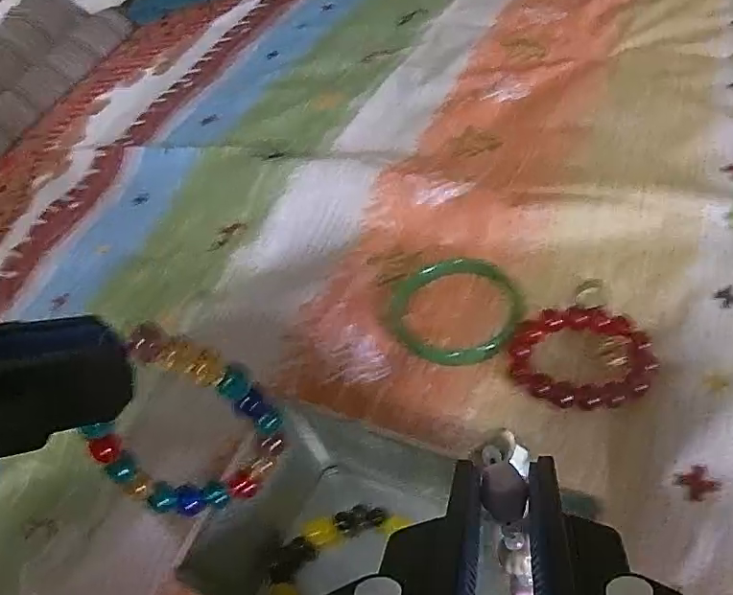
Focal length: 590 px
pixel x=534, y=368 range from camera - 28.9 centimeters.
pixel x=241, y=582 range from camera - 23.3 centimeters.
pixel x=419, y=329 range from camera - 32.4 centimeters.
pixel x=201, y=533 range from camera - 20.9 centimeters.
